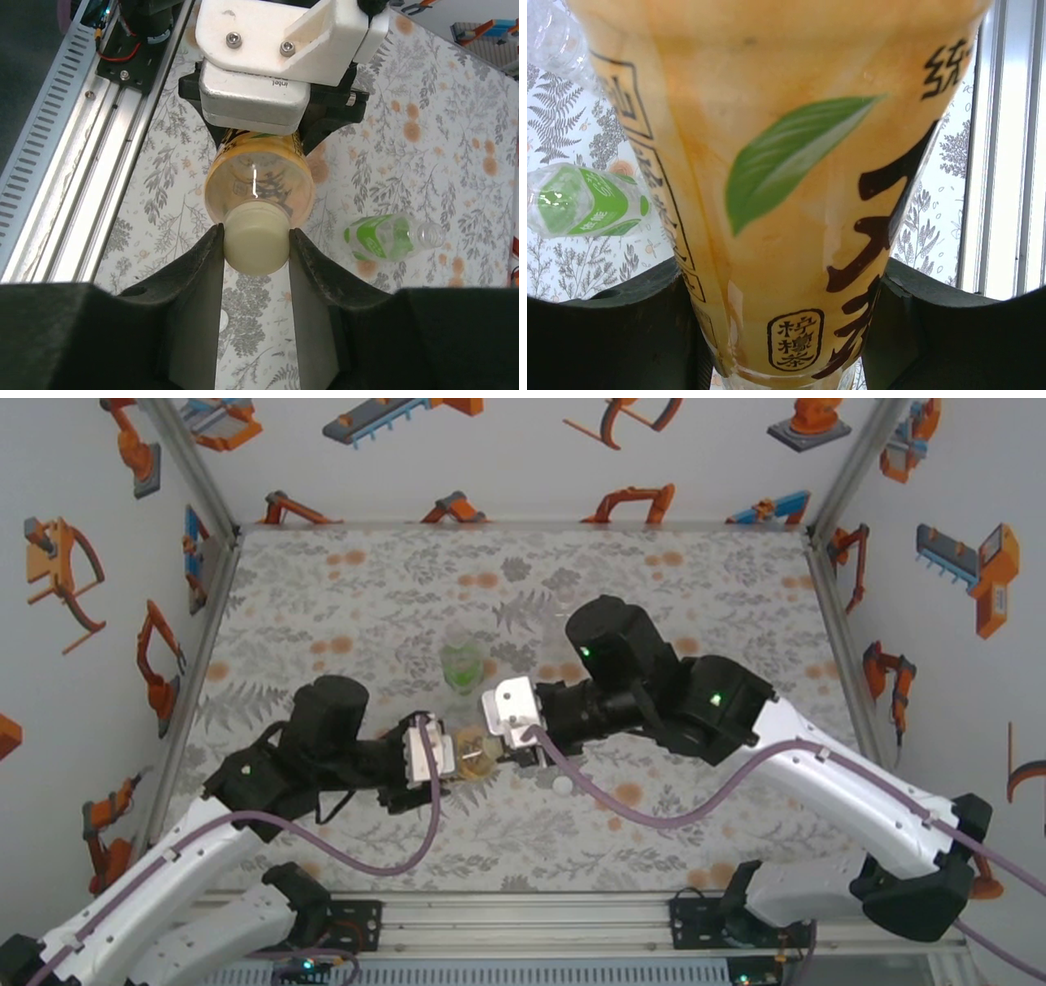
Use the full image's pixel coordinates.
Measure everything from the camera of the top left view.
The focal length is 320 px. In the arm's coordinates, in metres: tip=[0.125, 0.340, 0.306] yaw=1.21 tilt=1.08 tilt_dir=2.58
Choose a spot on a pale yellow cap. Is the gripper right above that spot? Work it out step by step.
Pale yellow cap: pixel (257, 237)
Spot straight below the gripper: (257, 234)
Offset right in the image: about -0.004 m
Offset up in the image: about -0.001 m
Image right, in the arm's axes = (cos(yaw), sin(yaw)) = (cos(1.21), sin(1.21)) = (0.353, 0.936)
Image up, in the arm's axes = (-sin(yaw), cos(yaw)) = (-0.936, 0.353)
Move = offset right * image right + offset up * image up = -0.004 * (0.353, 0.936) + (-0.001) * (-0.936, 0.353) = (0.000, -0.004) m
Goal = tip + move = (0.125, 0.340) + (0.000, -0.004) = (0.125, 0.336) m
Length of the move = sqrt(0.000^2 + (-0.004)^2) = 0.004 m
Lined up (within 0.02 m)? 0.004 < 0.02, so yes
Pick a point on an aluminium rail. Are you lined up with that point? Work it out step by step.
Aluminium rail: pixel (82, 146)
Spot straight below the gripper: (257, 234)
Offset right in the image: about -0.130 m
Offset up in the image: about 0.122 m
Image right, in the arm's axes = (cos(yaw), sin(yaw)) = (cos(1.21), sin(1.21)) = (0.353, 0.936)
Image up, in the arm's axes = (-sin(yaw), cos(yaw)) = (-0.936, 0.353)
Move = offset right * image right + offset up * image up = -0.130 * (0.353, 0.936) + 0.122 * (-0.936, 0.353) = (-0.160, -0.079) m
Goal = tip + move = (0.125, 0.340) + (-0.160, -0.079) = (-0.035, 0.261) m
Length of the move = sqrt((-0.160)^2 + (-0.079)^2) = 0.178 m
Lined up (within 0.02 m)? 0.178 >= 0.02, so no
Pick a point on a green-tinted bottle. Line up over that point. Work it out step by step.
Green-tinted bottle: pixel (389, 237)
Spot straight below the gripper: (257, 234)
Offset right in the image: about 0.239 m
Offset up in the image: about 0.009 m
Image right, in the arm's axes = (cos(yaw), sin(yaw)) = (cos(1.21), sin(1.21)) = (0.353, 0.936)
Image up, in the arm's axes = (-sin(yaw), cos(yaw)) = (-0.936, 0.353)
Move = offset right * image right + offset up * image up = 0.239 * (0.353, 0.936) + 0.009 * (-0.936, 0.353) = (0.076, 0.227) m
Goal = tip + move = (0.125, 0.340) + (0.076, 0.227) = (0.201, 0.567) m
Length of the move = sqrt(0.076^2 + 0.227^2) = 0.239 m
Lined up before moving (within 0.02 m)? 0.239 >= 0.02, so no
